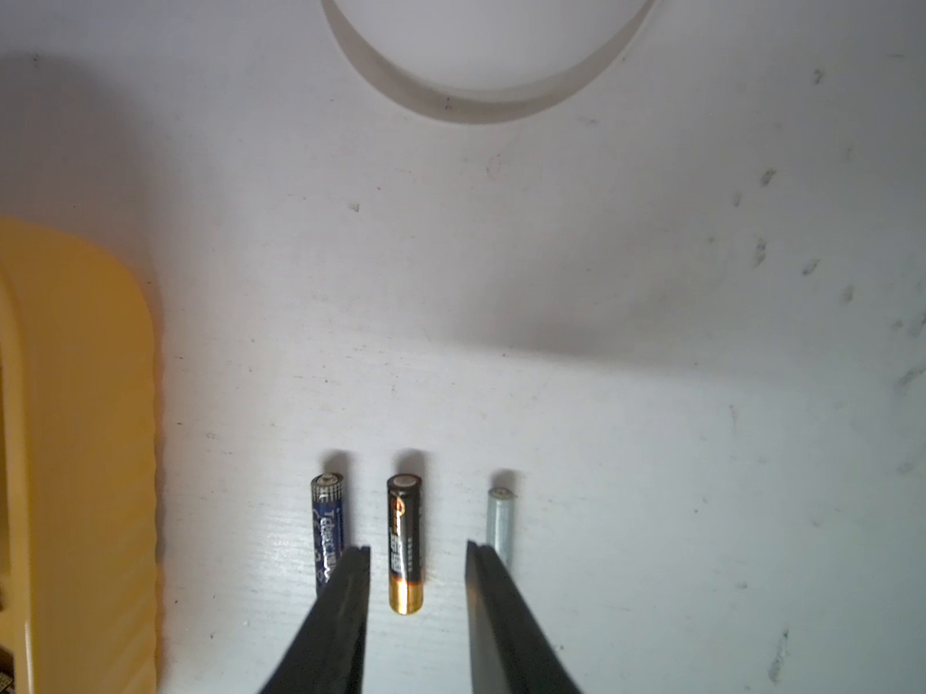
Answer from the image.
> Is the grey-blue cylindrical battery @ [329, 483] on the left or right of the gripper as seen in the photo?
left
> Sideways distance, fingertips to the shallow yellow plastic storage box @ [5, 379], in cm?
left: 11
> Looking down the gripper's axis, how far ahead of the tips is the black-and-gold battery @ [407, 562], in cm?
4
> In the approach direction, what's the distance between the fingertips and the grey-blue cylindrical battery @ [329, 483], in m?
0.05
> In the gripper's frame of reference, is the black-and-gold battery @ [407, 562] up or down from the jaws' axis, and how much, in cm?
down: 5
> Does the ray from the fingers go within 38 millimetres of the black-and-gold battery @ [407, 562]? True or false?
false
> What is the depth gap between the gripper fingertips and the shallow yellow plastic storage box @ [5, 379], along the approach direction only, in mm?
24
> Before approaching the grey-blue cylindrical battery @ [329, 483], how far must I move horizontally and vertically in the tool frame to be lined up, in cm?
left: 3, down: 3
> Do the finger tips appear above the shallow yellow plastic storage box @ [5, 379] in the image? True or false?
false
